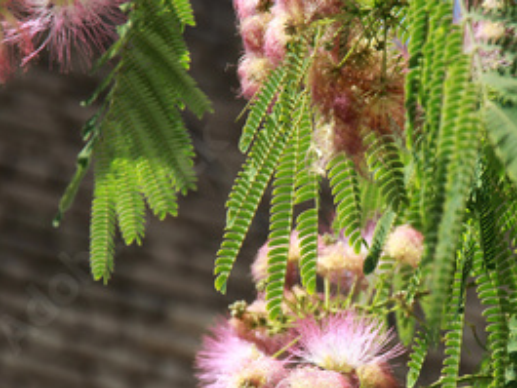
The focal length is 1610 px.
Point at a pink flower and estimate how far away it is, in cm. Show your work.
Position in the image: (344, 342)
Edges: (299, 342), (400, 346)
Apparent size = sqrt((400 - 299)**2 + (346 - 342)**2) = 101 px
Physical size ~ 4.2 cm
Depth = focal length * physical size / apparent size = 1610 * 4.2 / 101 = 67.0 cm
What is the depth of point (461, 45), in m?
0.509
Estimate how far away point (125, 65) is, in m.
0.680
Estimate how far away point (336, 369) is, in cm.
66.2
